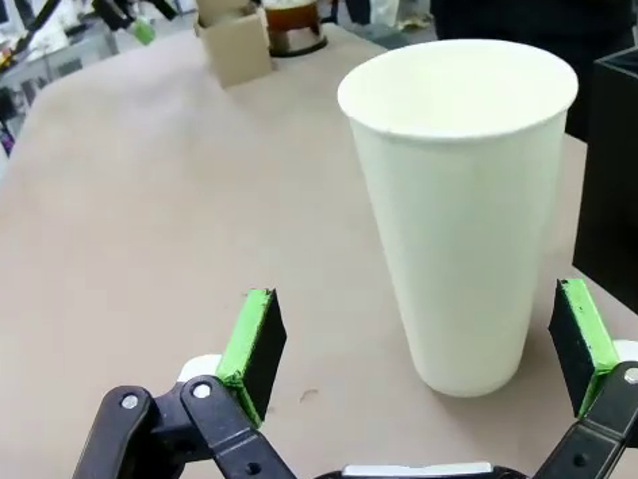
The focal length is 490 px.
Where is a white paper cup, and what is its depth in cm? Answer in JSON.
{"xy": [422, 102], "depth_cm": 21.8}
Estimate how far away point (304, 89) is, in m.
0.619
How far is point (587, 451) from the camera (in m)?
0.069
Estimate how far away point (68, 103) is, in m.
0.754
